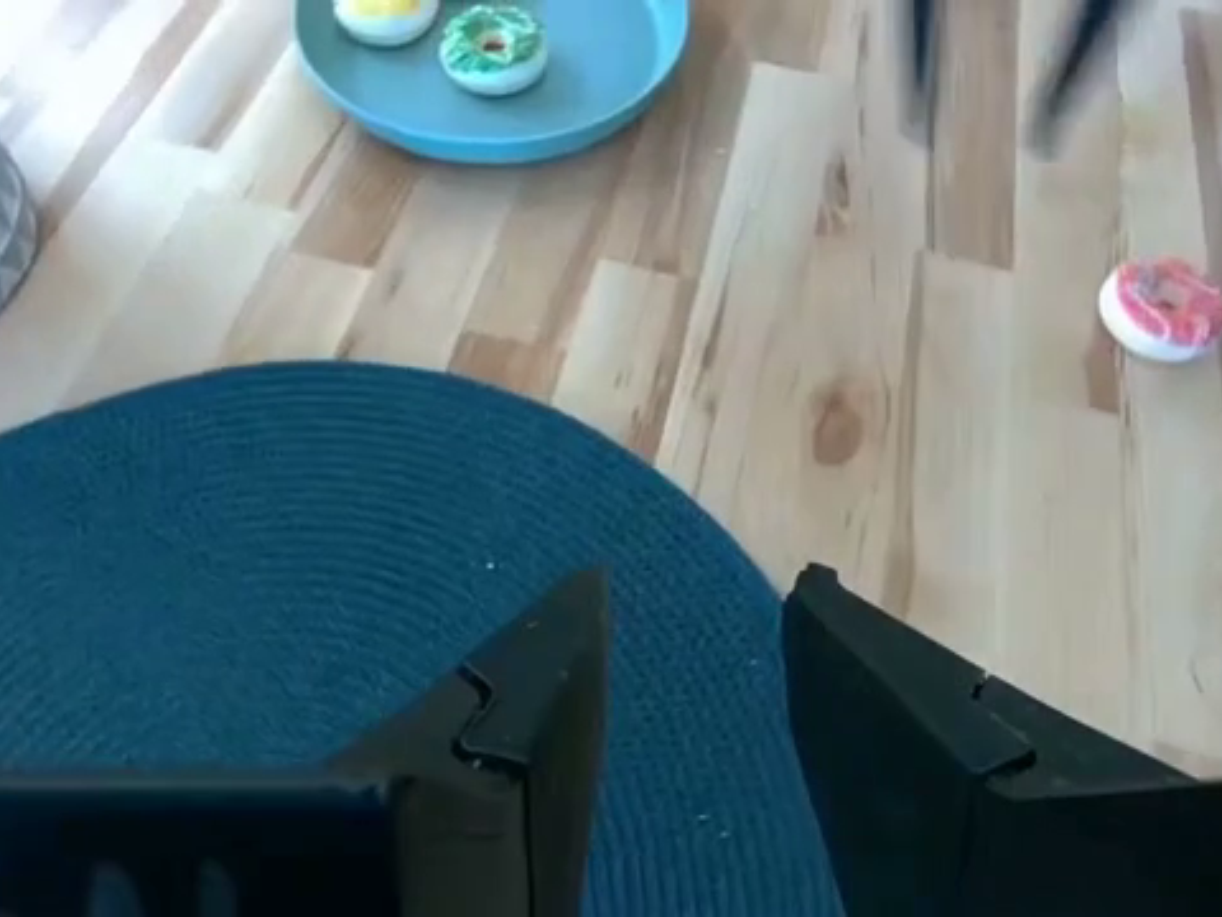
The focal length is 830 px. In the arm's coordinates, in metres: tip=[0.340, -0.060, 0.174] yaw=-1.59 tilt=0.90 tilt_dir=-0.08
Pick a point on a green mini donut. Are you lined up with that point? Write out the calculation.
Green mini donut: pixel (495, 49)
Spot straight below the gripper: (628, 814)
Offset right in the picture: about -0.068 m
Offset up in the picture: about 0.330 m
Picture right, in the arm's axes = (cos(yaw), sin(yaw)) = (cos(-1.59), sin(-1.59)) = (-0.019, -1.000)
Picture up, in the arm's axes = (-sin(yaw), cos(yaw)) = (1.000, -0.019)
Move = offset right * picture right + offset up * picture up = -0.068 * (-0.019, -1.000) + 0.330 * (1.000, -0.019) = (0.331, 0.062) m
Target = tip + move = (0.340, -0.060) + (0.331, 0.062) = (0.671, 0.002) m
Distance to move = sqrt(0.331^2 + 0.062^2) = 0.337 m
Lined up (within 0.02 m)? 0.337 >= 0.02, so no
